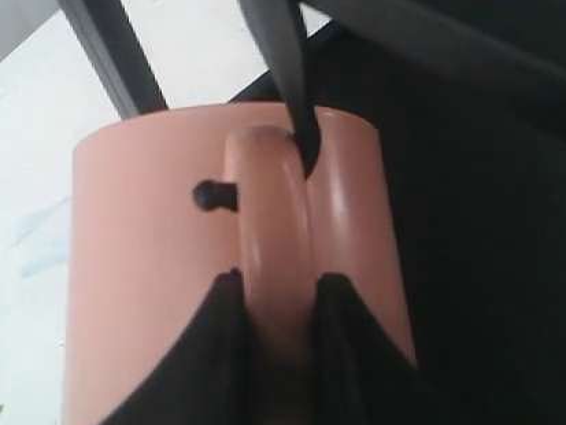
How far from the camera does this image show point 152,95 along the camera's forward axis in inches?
7.10

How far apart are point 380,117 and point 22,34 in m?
0.53

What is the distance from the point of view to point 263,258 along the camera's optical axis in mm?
105

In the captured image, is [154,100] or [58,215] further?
[58,215]

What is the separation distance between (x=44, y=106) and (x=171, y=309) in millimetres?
498

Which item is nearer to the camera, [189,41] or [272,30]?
[272,30]

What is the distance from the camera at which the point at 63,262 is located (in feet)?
1.54

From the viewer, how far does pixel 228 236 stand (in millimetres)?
120

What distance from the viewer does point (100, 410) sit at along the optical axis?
0.13 m

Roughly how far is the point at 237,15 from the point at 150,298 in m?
0.52

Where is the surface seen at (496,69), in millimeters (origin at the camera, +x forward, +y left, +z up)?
(74, -24, 16)

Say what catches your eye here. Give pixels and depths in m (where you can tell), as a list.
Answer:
- thin black metal hook [299,111]
- small salmon-pink ceramic mug [143,269]: 0.126 m

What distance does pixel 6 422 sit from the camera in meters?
0.41

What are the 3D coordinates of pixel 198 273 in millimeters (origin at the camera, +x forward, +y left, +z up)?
(122, 15, -11)

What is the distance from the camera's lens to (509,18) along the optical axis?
2.87 inches

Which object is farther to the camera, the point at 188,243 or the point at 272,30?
the point at 188,243

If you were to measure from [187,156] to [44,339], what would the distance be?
35.3 cm

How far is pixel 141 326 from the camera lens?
0.13 meters
